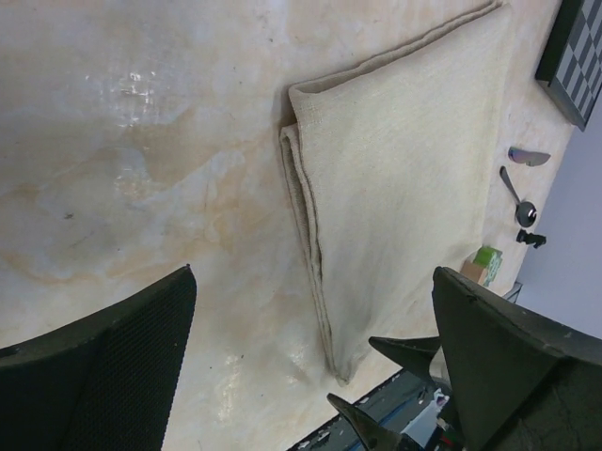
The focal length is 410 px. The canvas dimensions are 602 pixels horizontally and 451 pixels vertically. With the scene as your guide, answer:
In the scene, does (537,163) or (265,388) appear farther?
(537,163)

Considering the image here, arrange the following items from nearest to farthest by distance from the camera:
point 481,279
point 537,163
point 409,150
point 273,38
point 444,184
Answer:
point 273,38
point 409,150
point 444,184
point 481,279
point 537,163

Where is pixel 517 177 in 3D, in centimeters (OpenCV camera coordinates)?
(29.9, -6.7, 54.8)

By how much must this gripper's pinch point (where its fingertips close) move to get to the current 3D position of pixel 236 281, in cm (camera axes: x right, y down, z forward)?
(-3.9, 1.1, 7.0)

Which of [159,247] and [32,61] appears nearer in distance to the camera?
[32,61]

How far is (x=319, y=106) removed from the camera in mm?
214

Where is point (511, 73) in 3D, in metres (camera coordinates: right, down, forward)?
(0.213, -0.154, 0.402)

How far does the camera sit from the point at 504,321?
3.62 inches

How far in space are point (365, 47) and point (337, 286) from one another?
16.1 centimetres

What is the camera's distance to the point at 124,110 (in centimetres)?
14.6

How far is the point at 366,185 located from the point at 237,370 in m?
0.146

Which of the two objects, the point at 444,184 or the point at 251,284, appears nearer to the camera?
the point at 251,284

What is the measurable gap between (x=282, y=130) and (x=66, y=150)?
0.324 feet

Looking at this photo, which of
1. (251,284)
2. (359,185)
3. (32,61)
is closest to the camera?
(32,61)

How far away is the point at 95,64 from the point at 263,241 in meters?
0.119

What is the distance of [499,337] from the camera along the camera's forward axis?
93mm

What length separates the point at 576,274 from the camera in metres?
0.779

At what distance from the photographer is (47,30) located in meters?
0.122

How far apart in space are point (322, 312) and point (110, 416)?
21.3 cm

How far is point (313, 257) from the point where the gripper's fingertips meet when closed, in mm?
111

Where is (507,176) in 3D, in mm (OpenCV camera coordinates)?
(263, -63, 506)

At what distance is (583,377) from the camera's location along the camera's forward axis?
64mm

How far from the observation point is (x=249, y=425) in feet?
0.913

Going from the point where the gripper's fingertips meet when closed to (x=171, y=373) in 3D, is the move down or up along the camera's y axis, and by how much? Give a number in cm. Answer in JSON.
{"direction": "down", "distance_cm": 2.5}

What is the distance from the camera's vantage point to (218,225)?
19.6cm

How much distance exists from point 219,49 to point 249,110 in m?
0.030

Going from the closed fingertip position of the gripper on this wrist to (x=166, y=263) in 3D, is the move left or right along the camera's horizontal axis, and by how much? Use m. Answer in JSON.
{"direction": "left", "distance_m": 0.065}
